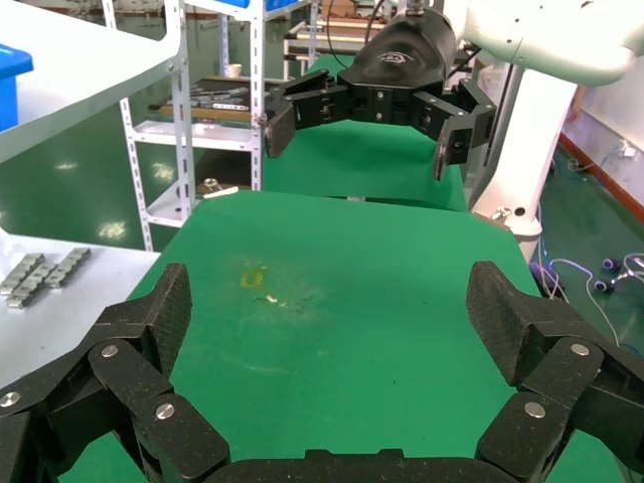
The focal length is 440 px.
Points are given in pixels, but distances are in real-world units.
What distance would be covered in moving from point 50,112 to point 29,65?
0.04 metres

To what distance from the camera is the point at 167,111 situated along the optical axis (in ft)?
4.73

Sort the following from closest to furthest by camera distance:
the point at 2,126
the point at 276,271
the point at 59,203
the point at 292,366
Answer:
the point at 2,126 < the point at 292,366 < the point at 276,271 < the point at 59,203

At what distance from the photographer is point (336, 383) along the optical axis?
1.619 feet

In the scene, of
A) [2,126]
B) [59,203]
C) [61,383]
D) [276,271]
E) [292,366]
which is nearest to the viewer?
[61,383]

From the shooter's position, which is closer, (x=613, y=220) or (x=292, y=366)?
(x=292, y=366)

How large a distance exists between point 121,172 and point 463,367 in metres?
2.62

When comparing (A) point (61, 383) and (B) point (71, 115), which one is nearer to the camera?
(A) point (61, 383)

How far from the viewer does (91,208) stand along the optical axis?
7.423 feet

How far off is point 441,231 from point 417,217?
60 millimetres

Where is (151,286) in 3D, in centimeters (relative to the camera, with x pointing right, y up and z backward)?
(-24.2, -6.4, -60.5)

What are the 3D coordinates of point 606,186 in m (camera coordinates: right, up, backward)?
(1.862, 0.359, -2.973)

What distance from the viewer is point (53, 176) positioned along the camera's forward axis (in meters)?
2.53

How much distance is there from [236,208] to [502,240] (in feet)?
1.58

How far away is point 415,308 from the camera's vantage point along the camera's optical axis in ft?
2.03

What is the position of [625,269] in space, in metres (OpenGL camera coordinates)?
(1.457, -0.134, -2.179)

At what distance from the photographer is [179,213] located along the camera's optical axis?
1542 millimetres

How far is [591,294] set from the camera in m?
2.06

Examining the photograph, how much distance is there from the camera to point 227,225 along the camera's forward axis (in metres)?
0.76

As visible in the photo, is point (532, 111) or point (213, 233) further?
point (532, 111)

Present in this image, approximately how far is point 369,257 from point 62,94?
0.48 metres

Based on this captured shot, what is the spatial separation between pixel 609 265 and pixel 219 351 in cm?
229.7

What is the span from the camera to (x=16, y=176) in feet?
8.22
